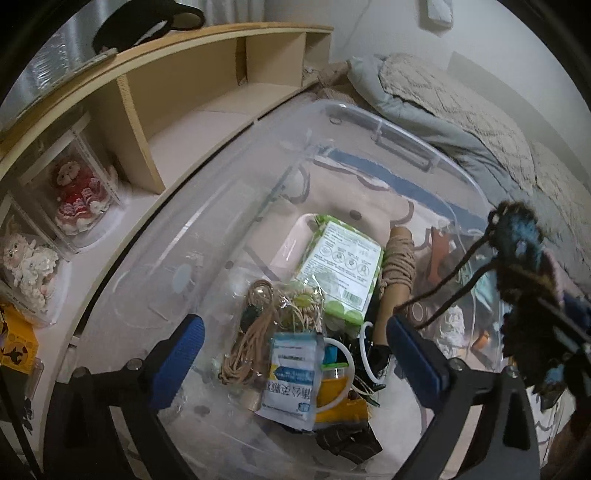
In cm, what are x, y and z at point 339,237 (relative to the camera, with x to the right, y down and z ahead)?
(6.6, -2.2, 31.6)

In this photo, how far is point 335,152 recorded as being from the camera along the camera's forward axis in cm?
49.6

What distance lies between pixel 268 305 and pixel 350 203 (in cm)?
28.3

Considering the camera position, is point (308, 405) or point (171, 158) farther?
point (171, 158)

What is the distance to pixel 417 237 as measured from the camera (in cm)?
39.3

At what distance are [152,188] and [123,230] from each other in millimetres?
97

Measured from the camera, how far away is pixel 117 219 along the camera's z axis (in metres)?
0.328

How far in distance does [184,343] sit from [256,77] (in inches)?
38.56

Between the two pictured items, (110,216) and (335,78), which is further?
(335,78)

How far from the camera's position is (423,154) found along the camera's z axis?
0.252 meters

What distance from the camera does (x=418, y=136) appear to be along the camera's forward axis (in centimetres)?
54.3

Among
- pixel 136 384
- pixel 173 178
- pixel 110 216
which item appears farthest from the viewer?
pixel 173 178

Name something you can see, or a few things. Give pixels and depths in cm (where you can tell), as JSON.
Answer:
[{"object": "clear bin", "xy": [403, 153]}, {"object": "white sachet", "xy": [291, 373], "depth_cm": 19.3}]

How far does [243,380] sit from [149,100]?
2.206ft

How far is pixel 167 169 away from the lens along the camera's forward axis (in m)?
0.406

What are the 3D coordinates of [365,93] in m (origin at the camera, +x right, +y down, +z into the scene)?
(0.210, -0.461, 0.516)

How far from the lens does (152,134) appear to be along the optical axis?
49.0 centimetres

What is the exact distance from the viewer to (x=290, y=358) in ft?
0.662
